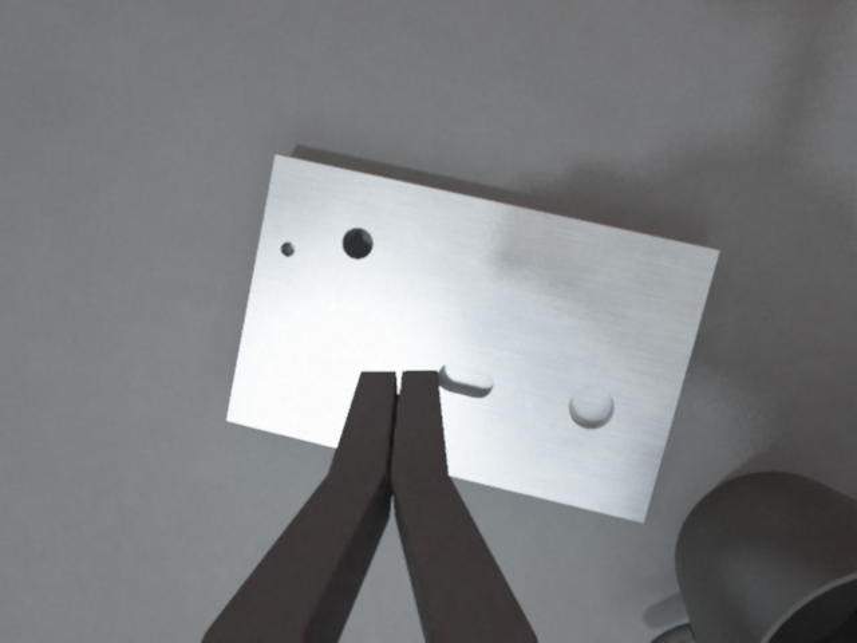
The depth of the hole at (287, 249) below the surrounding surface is 0.8 centimetres.
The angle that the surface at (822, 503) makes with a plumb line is 5 degrees.
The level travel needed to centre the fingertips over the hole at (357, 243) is 4.4 centimetres.
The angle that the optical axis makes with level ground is 81 degrees.
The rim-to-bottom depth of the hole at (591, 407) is 0.7 centimetres.
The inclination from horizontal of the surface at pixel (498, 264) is 0 degrees.
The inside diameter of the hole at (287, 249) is 0.6 centimetres.
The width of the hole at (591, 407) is 1.7 centimetres.
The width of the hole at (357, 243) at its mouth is 1.2 centimetres.
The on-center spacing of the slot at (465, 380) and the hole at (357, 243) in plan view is 6.6 centimetres.
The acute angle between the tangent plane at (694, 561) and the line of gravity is 6 degrees.
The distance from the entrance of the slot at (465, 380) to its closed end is 1.0 centimetres.
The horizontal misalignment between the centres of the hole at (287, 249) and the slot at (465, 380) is 8.5 centimetres.
